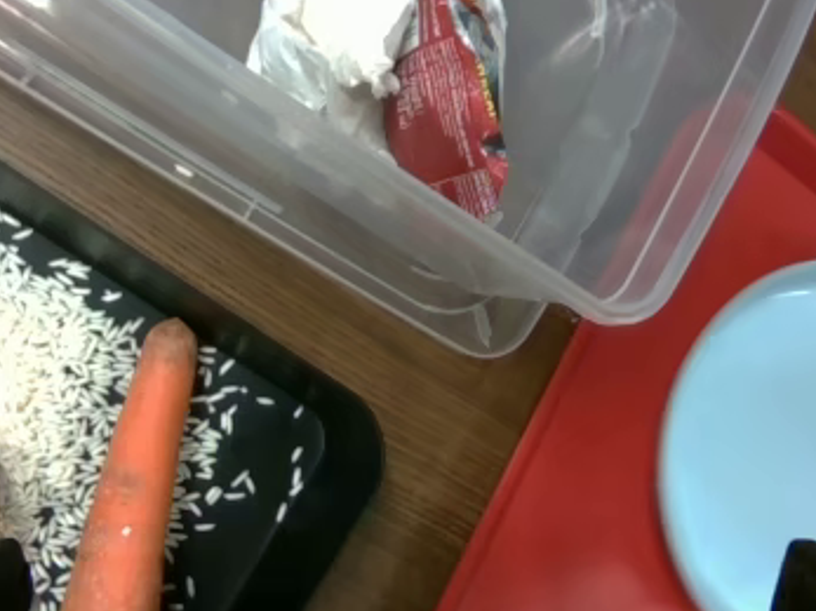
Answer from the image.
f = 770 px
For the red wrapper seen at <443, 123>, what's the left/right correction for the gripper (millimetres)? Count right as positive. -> 11
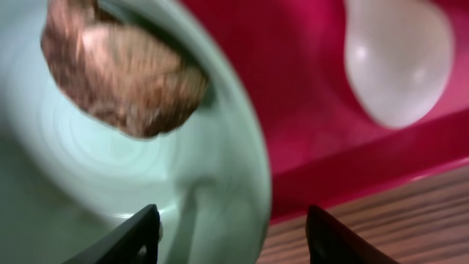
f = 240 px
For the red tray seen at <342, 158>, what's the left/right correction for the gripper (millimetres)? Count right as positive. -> 48
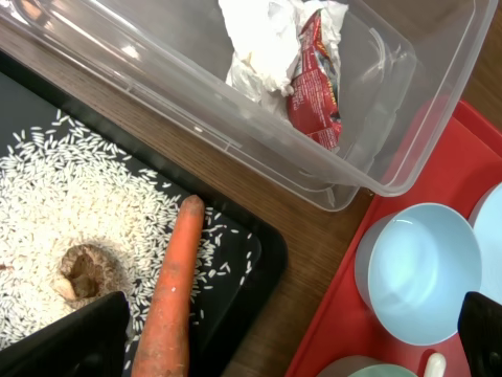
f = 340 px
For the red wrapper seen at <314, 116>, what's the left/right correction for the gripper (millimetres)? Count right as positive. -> 13
